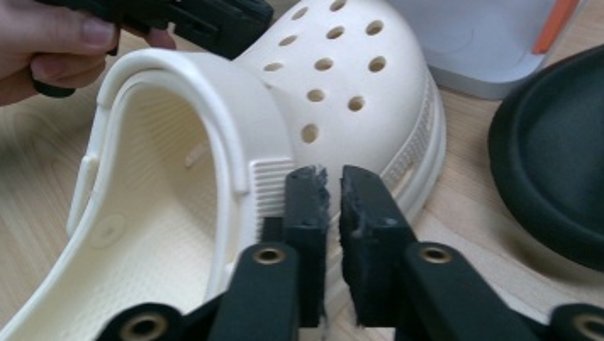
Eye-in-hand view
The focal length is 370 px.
What's the distance to the clog at pixel (340, 68) from the camera position? Report lengths in metres. No need to be exact. Answer in JSON.
Answer:
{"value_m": 0.15}
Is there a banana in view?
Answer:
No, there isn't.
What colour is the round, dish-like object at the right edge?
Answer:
The round object is black.
Seen from the camera, which is farther off, the spot at (163, 129) or the spot at (229, 14)? Answer in JSON.
Answer:
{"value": "spot at (229, 14)"}
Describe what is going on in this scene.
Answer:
Footwear with round ventilation holes sits on a wood-grain surface, in front of a pair of gripper jaws. A round, dish-like object is at the right and part of a plastic container is at the top right. At the top left, a hand holds a dark device.
How far from the camera would you say the spot at (538, 285) is? Report lengths in metres. No need to be exact. Answer in JSON.
Answer:
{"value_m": 0.15}
How far into the scene is the spot at (497, 340), counting from the camera? Report lengths in metres. No need to be exact. Answer in JSON.
Answer:
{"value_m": 0.05}
